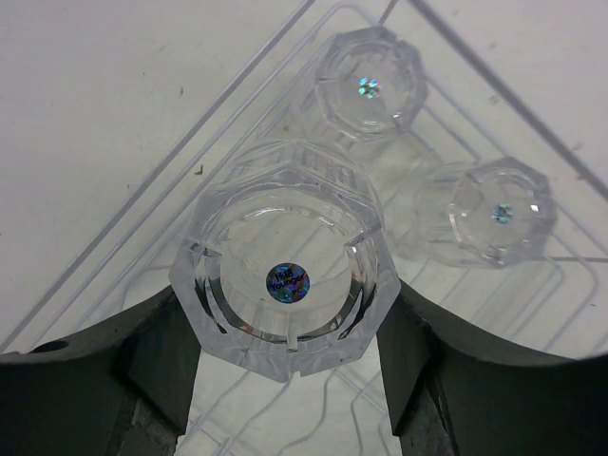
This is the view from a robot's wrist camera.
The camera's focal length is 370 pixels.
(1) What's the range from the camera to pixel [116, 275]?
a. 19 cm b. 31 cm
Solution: b
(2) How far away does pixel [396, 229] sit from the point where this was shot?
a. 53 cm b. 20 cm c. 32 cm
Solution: c
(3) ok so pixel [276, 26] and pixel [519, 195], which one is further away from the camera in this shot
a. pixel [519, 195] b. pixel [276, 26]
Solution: b
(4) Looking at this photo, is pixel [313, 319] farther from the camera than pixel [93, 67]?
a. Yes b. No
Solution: b
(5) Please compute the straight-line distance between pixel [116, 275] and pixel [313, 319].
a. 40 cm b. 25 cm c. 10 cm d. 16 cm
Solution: b
